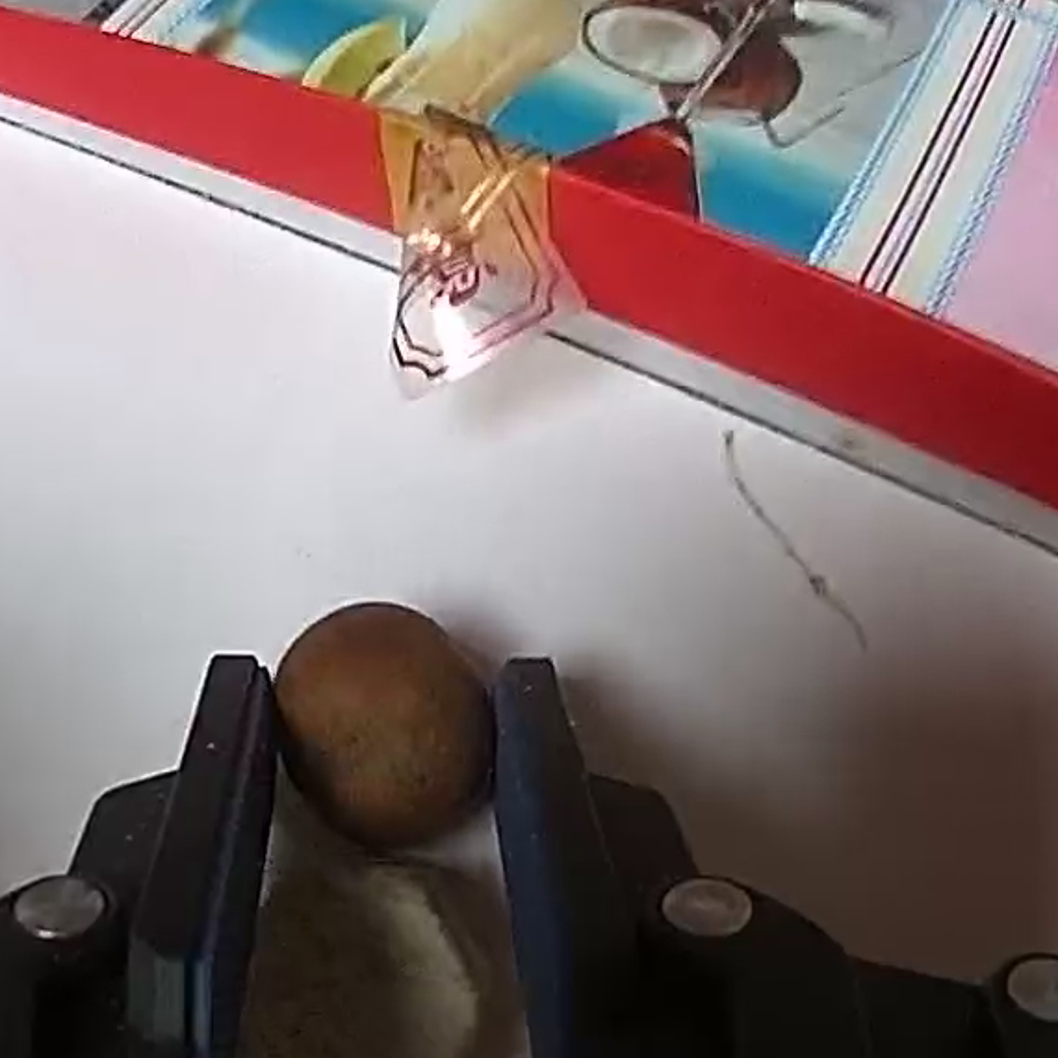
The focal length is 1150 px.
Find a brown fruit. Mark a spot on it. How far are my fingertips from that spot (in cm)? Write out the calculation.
Where the fingertips would meet: at (387, 709), depth ≈ 12.9 cm
Brown fruit: at (387, 709), depth ≈ 11.0 cm
Ahead = object depth - fingertip depth = 11.0 - 12.9 = -1.9 cm
Right of the fingertips ≈ 0.0 cm
Down from the fingertips ≈ -0.5 cm
Total distance = √(ahead² + right² + down²) = √((-1.9)² + 0.0² + (-0.5)²) = 2.0 cm
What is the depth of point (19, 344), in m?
0.17
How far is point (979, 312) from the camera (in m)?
0.15
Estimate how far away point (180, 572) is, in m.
0.15
